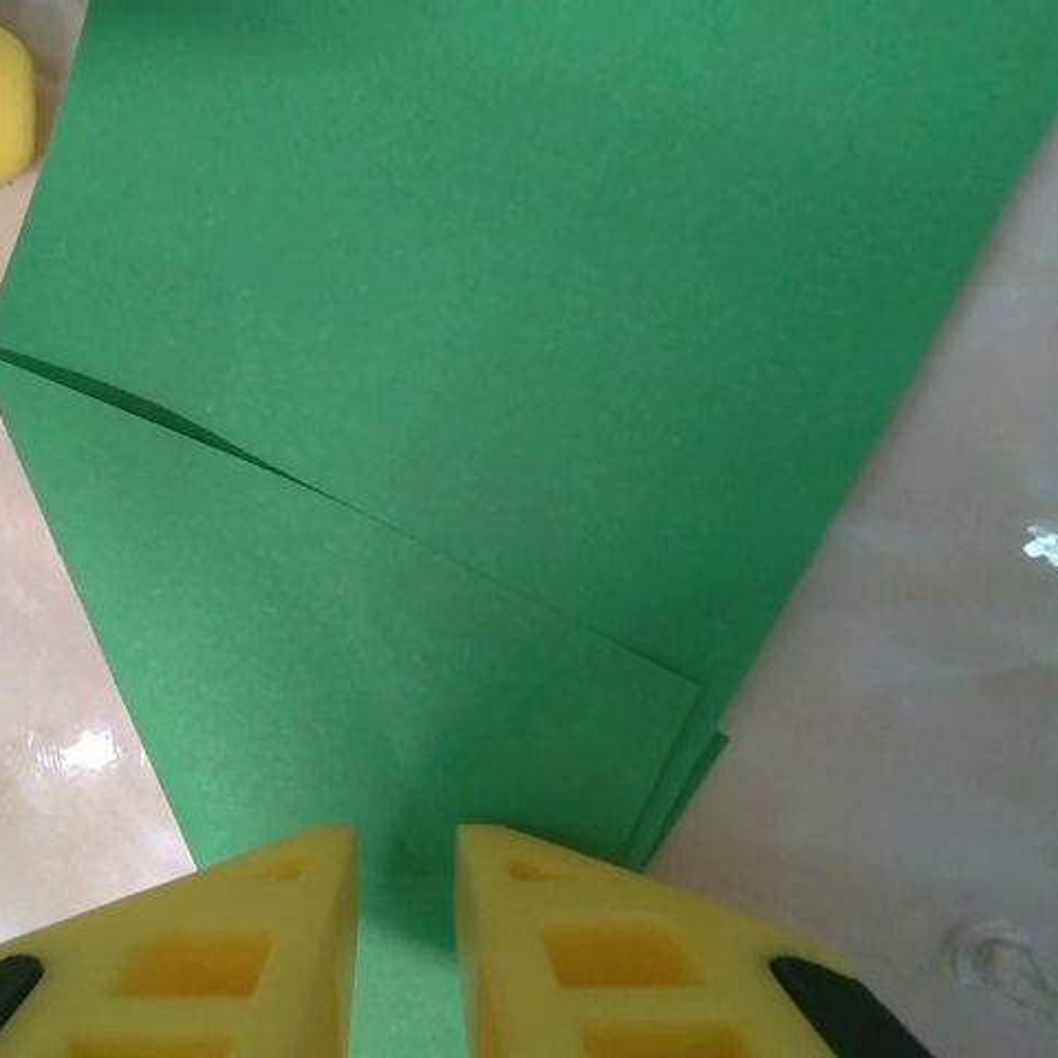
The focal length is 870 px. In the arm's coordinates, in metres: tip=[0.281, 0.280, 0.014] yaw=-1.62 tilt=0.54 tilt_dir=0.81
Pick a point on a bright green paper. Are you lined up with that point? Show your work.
Bright green paper: pixel (576, 287)
Spot straight below the gripper: (411, 864)
Error right in the image ~ 0.018 m
Error up in the image ~ 0.059 m
Image right, in the arm's axes = (cos(yaw), sin(yaw)) = (cos(-1.62), sin(-1.62)) = (-0.049, -0.999)
Image up, in the arm's axes = (-sin(yaw), cos(yaw)) = (0.999, -0.049)
Move = error right * image right + error up * image up = 0.018 * (-0.049, -0.999) + 0.059 * (0.999, -0.049) = (0.058, -0.021) m
New position = tip + move = (0.281, 0.280) + (0.058, -0.021) = (0.339, 0.259) m
Distance to move = sqrt(0.058**2 + (-0.021)**2) = 0.062 m
Lined up (within 0.02 m)? 0.062 >= 0.02, so no
